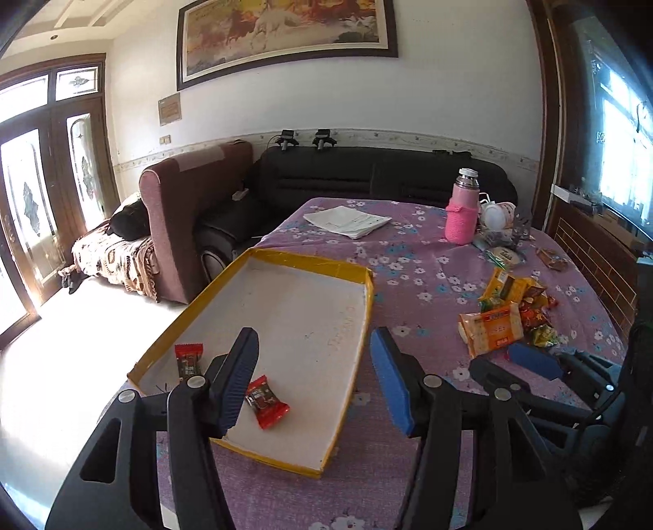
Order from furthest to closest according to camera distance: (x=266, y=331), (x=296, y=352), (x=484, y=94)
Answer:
1. (x=484, y=94)
2. (x=266, y=331)
3. (x=296, y=352)

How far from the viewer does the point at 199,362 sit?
0.894 ft

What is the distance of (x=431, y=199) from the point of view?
55.58 inches

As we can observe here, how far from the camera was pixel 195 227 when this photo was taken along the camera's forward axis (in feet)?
4.454

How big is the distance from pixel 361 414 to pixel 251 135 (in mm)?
2026

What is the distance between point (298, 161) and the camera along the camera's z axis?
1.560 meters

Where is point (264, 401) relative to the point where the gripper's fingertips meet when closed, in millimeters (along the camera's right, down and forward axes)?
(-50, 100, 95)

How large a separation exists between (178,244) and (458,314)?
1376mm

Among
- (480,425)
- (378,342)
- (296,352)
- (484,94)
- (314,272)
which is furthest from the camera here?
(484,94)

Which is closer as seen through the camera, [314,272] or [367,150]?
[314,272]

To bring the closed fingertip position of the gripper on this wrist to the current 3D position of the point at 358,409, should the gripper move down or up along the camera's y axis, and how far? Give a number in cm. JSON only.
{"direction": "down", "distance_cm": 11.6}

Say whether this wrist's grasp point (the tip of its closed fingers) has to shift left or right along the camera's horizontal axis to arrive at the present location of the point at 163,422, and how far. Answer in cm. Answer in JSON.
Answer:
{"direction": "left", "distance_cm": 4.6}

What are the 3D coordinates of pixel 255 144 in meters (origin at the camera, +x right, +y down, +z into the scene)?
(-0.465, -0.977, 1.797)

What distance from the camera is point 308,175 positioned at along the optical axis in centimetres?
156.4

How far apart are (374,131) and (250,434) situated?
181.5 centimetres

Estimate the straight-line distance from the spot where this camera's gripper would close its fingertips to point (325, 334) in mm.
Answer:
205

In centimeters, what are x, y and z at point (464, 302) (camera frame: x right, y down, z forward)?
(25.4, 5.9, 37.0)

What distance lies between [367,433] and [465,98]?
1.960 metres

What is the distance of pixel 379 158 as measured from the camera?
1.471m

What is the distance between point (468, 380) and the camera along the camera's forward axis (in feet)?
0.808

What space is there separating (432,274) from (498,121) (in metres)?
1.717

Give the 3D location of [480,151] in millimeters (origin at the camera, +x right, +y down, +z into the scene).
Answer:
(1193, -839, 1381)

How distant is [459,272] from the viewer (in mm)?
441

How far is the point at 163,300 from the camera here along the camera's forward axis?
60.04 inches

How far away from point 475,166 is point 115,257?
2.586 meters

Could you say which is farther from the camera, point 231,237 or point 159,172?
point 231,237

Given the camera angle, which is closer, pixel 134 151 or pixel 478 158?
pixel 478 158
